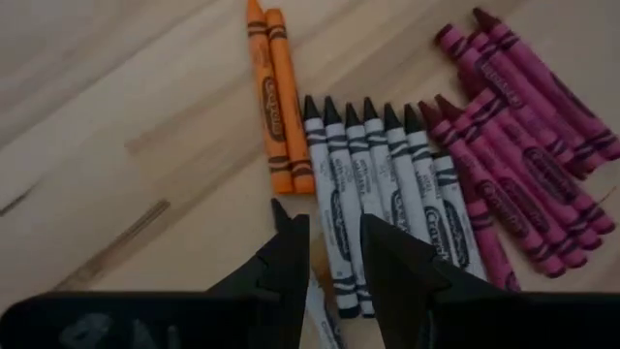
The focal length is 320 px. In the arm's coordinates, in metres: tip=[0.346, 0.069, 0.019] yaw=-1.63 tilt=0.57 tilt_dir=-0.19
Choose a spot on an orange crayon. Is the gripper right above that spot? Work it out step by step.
Orange crayon: at (302, 174)
Going straight down, the gripper lands at: (333, 233)
Offset right in the image ≈ -0.013 m
Offset up in the image ≈ 0.024 m
Image right, in the arm's axes = (cos(yaw), sin(yaw)) = (cos(-1.63), sin(-1.63)) = (-0.059, -0.998)
Image up, in the arm's axes = (-sin(yaw), cos(yaw)) = (0.998, -0.059)
Move = offset right * image right + offset up * image up = -0.013 * (-0.059, -0.998) + 0.024 * (0.998, -0.059) = (0.025, 0.012) m
New position = tip + move = (0.346, 0.069) + (0.025, 0.012) = (0.371, 0.081) m
Distance to move = sqrt(0.025^2 + 0.012^2) = 0.028 m
Lined up (within 0.02 m)? 0.028 >= 0.02, so no
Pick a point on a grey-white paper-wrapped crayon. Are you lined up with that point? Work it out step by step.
Grey-white paper-wrapped crayon: at (327, 197)
Going straight down, the gripper lands at: (333, 233)
Offset right in the image ≈ -0.003 m
Offset up in the image ≈ 0.015 m
Image right, in the arm's axes = (cos(yaw), sin(yaw)) = (cos(-1.63), sin(-1.63)) = (-0.059, -0.998)
Image up, in the arm's axes = (-sin(yaw), cos(yaw)) = (0.998, -0.059)
Move = offset right * image right + offset up * image up = -0.003 * (-0.059, -0.998) + 0.015 * (0.998, -0.059) = (0.015, 0.002) m
New position = tip + move = (0.346, 0.069) + (0.015, 0.002) = (0.361, 0.071) m
Distance to move = sqrt(0.015^2 + 0.002^2) = 0.015 m
Lined up (within 0.02 m)? 0.015 < 0.02, so yes
